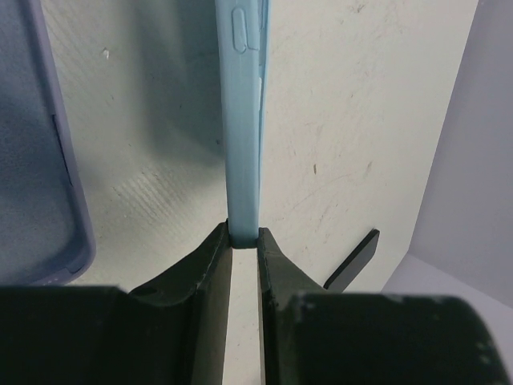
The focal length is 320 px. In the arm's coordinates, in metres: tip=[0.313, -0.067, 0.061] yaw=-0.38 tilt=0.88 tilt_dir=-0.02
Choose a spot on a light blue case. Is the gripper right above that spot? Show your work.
Light blue case: at (243, 19)
Spot straight below the gripper: (183, 194)
Gap right in the picture ≈ 0.001 m
Gap up in the picture ≈ 0.089 m
Picture right, in the arm's axes = (cos(yaw), sin(yaw)) = (cos(-0.38), sin(-0.38)) = (0.929, -0.371)
Picture up, in the arm's axes = (-sin(yaw), cos(yaw)) = (0.371, 0.929)
Move = gap right × picture right + gap up × picture up = 0.001 × (0.929, -0.371) + 0.089 × (0.371, 0.929) = (0.034, 0.082) m
New position = tip + move = (0.313, -0.067) + (0.034, 0.082) = (0.347, 0.015) m
Length of the move = √(0.034² + 0.082²) = 0.089 m
Lined up (within 0.02 m)? 0.089 ≥ 0.02, so no
